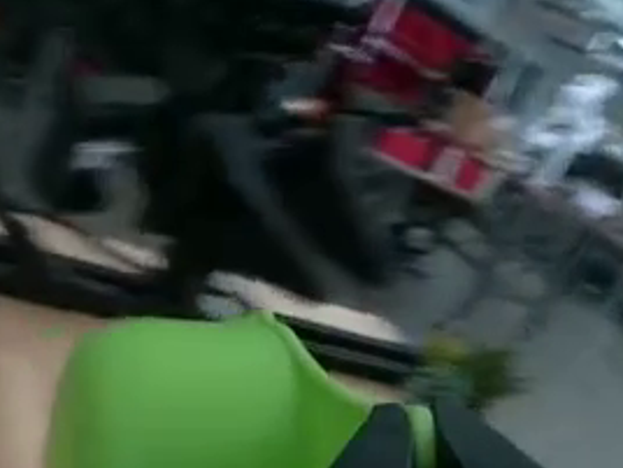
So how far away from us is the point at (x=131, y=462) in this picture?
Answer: 137 millimetres
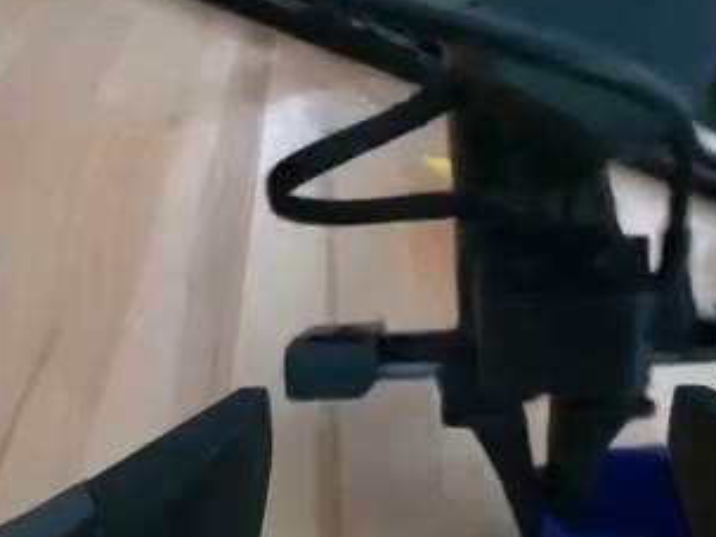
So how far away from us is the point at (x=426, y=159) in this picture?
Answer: 514 millimetres
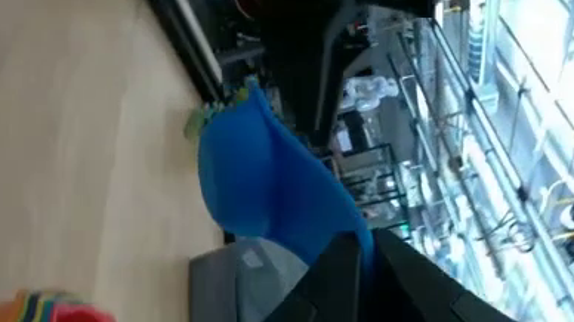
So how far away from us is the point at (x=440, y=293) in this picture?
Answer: 72 millimetres
